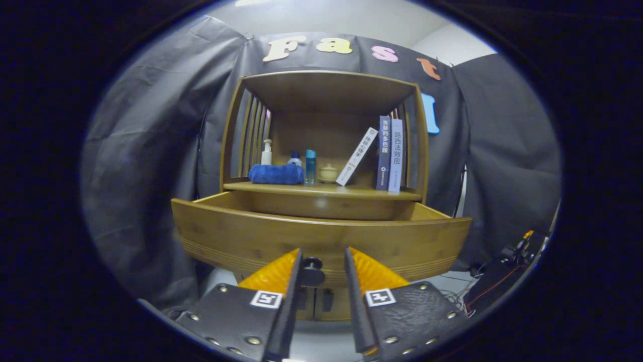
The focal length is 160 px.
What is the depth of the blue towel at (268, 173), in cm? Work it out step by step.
True size ≈ 17.9 cm
Opposite edges: (248, 173), (303, 173)
Size in pixels = 303 - 248 = 55 px
Depth = focal length * true size / size in pixels = 160 * 17.9 / 55 = 52.1 cm
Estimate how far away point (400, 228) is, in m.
0.178
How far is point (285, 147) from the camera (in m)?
0.739
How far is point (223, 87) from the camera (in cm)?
63.3
